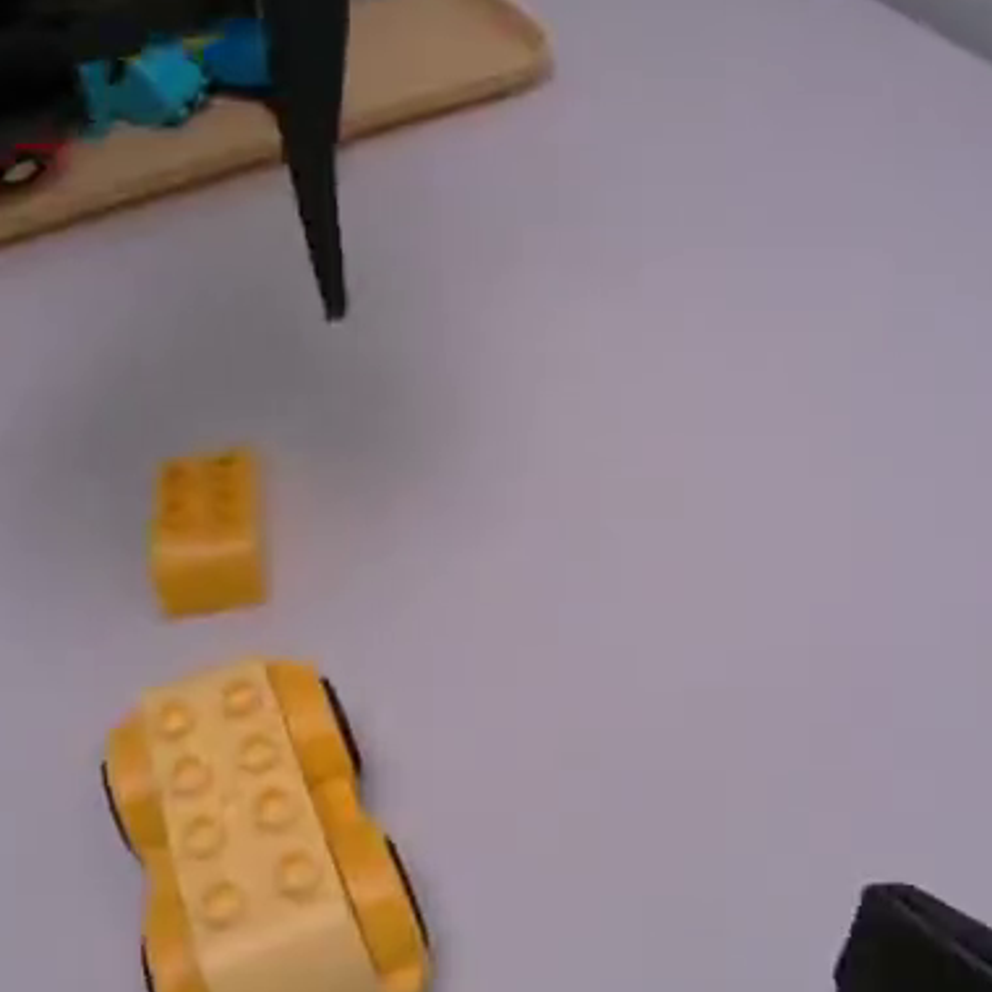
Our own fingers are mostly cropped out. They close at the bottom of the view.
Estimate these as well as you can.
Q: left/right distance from the fingertips to the block at pixel (207, 515)
[A] right by 46 mm
[B] left by 46 mm
A: [B] left by 46 mm
Q: Along the direction of approach, how far does the block at pixel (207, 515) lie ahead of the tips?
[A] 572 mm
[B] 351 mm
[C] 215 mm
A: [C] 215 mm
